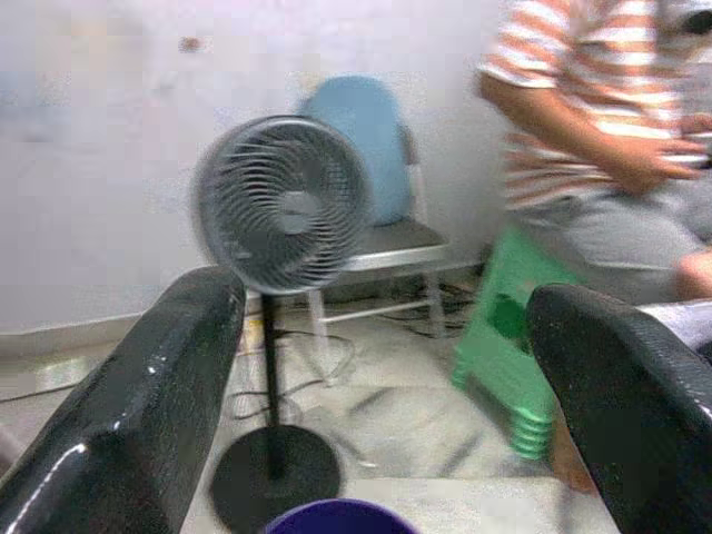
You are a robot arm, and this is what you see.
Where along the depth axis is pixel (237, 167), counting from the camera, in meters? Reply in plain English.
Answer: The distance from the camera to pixel (237, 167) is 0.595 meters.
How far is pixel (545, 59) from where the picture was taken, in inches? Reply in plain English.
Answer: In camera coordinates, pixel (545, 59) has a depth of 31.2 inches.
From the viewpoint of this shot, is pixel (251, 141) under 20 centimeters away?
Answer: No
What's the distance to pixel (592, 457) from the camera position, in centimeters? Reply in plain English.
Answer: Pixel (592, 457) has a depth from the camera of 7.9 centimeters.
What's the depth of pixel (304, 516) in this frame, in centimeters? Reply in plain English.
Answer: The range from the camera to pixel (304, 516) is 64.5 centimeters.
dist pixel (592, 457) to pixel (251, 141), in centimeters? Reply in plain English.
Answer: Measured point to point, pixel (592, 457) and pixel (251, 141) are 58.0 centimeters apart.
